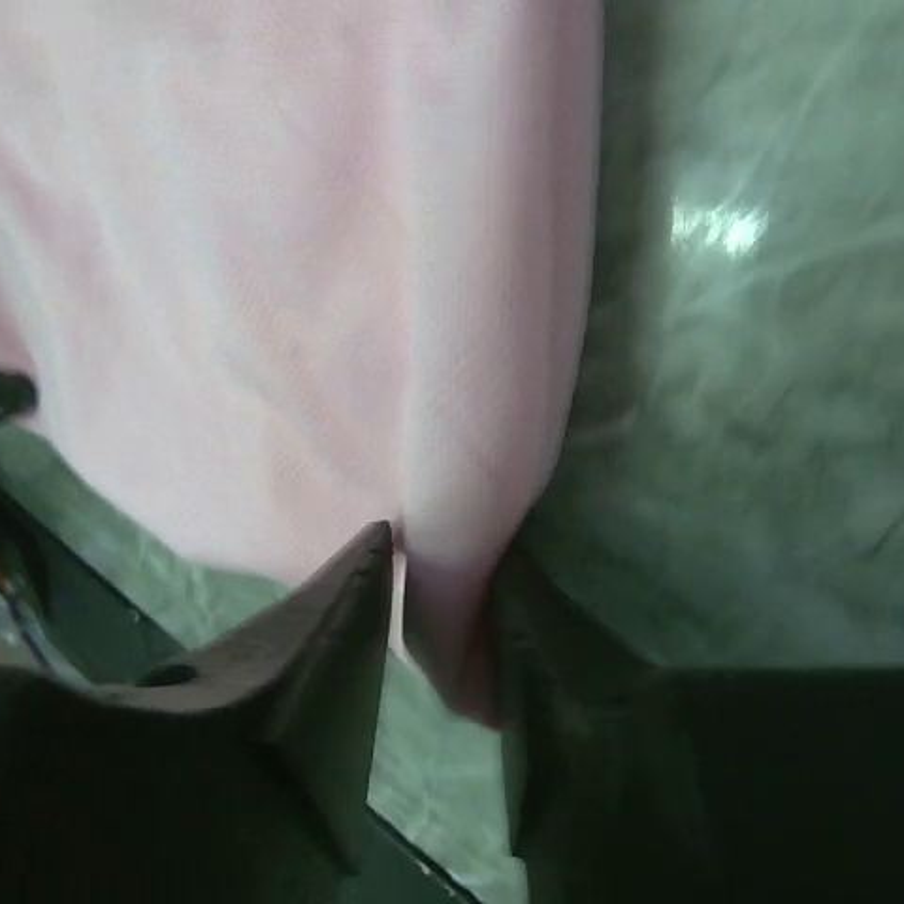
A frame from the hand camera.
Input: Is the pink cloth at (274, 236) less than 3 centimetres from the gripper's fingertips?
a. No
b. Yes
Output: a
